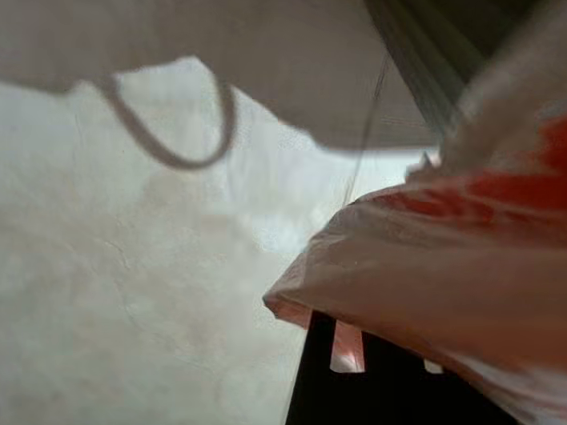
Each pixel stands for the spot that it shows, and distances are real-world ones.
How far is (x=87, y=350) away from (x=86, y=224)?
0.123 metres

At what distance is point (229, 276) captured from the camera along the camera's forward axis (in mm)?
358

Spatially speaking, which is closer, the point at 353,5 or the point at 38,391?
the point at 353,5

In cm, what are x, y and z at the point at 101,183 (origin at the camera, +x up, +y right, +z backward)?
(1.6, -10.5, -31.4)

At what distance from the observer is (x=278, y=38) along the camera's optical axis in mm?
267

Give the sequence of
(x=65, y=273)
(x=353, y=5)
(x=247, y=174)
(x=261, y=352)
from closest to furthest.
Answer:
(x=353, y=5), (x=247, y=174), (x=65, y=273), (x=261, y=352)

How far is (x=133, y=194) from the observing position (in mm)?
319

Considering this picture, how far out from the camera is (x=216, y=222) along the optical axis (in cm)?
33.2

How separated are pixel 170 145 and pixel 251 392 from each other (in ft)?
0.776

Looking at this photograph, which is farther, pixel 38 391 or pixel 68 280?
pixel 38 391

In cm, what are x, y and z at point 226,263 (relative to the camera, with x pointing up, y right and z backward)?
(-3.5, -3.8, -35.2)

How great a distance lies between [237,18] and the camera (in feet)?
0.857

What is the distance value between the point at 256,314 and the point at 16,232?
0.164 m

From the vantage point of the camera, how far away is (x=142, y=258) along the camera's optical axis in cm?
34.8

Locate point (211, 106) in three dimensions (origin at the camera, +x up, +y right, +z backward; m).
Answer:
(0.057, -0.038, -0.287)

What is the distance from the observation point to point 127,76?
10.91 inches

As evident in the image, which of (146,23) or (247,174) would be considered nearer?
(146,23)

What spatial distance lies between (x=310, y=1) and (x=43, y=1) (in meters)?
0.124

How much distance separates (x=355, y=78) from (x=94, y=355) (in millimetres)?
285

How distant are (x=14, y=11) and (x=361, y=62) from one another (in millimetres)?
167

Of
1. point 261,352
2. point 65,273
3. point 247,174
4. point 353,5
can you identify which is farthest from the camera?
point 261,352

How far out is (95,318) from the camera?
1.247ft

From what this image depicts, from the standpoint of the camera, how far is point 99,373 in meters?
0.417
